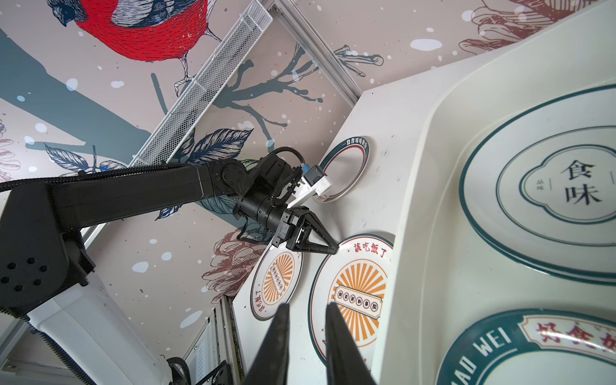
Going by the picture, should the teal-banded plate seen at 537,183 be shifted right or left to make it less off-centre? left
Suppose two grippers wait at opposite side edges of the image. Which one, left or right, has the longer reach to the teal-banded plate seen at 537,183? left
